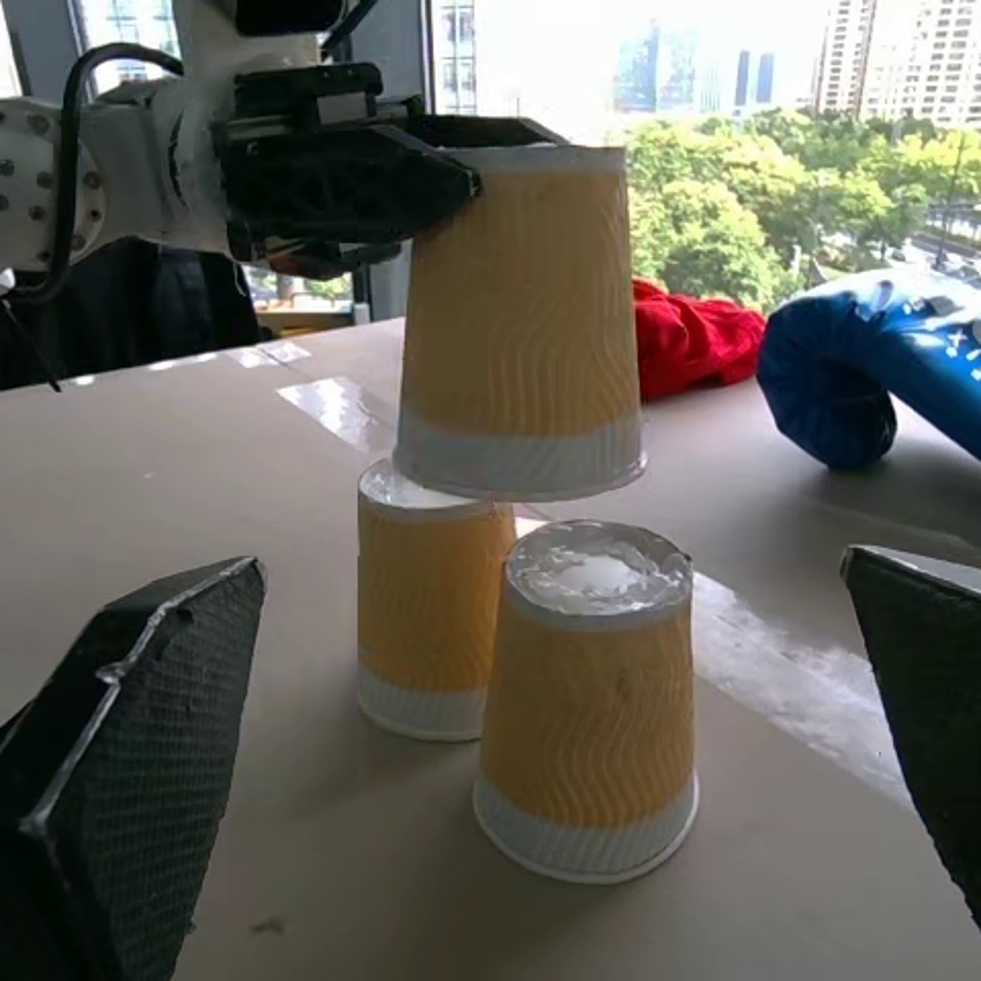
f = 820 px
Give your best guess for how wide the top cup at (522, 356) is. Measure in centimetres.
Roughly 6.5 cm.
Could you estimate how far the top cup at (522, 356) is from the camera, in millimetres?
Roughly 224 mm.
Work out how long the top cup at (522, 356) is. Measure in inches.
Roughly 3.7 in.
